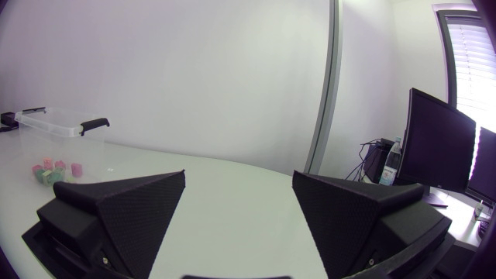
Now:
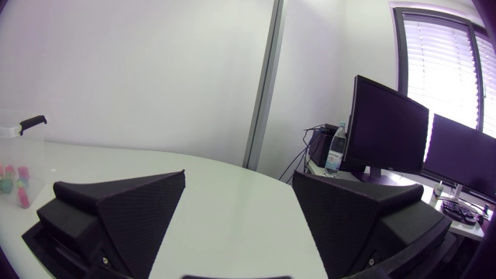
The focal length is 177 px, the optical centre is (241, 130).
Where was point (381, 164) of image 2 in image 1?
[431, 182]
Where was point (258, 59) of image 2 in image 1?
[318, 70]
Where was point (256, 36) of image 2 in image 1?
[316, 47]
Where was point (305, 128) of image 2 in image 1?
[362, 142]
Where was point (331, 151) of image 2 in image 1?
[386, 167]
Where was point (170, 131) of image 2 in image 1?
[233, 138]
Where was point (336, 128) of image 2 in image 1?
[392, 143]
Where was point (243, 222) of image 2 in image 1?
[302, 231]
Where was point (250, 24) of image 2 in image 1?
[309, 34]
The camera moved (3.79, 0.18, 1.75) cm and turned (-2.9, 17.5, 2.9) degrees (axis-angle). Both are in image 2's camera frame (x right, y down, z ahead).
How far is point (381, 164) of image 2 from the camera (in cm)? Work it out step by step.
Match in image 1: (431, 182)
Lens distortion: too large to triangulate
Estimated depth ≈ 70.9 cm
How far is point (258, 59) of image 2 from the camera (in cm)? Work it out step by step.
Match in image 1: (318, 70)
Lens distortion: too large to triangulate
Estimated depth ≈ 95.8 cm
